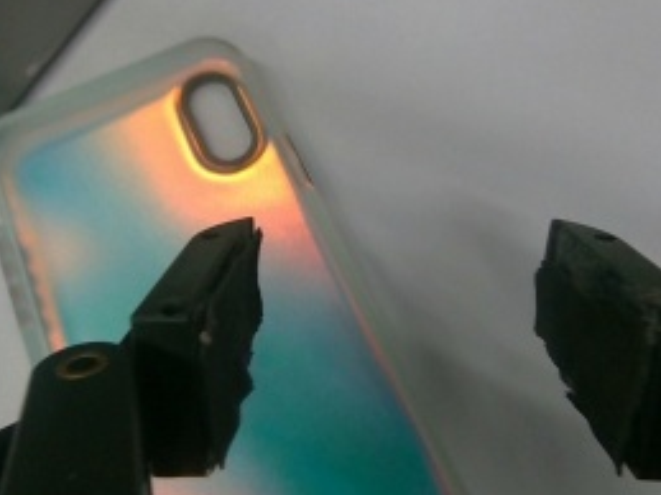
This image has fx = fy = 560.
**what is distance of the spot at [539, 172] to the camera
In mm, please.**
Roughly 146 millimeters.

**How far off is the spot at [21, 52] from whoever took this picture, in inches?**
The depth is 6.2 inches.

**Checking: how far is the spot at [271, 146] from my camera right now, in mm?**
Depth: 149 millimeters.

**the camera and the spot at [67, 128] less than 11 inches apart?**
Yep

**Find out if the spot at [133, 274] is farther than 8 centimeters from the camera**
Yep

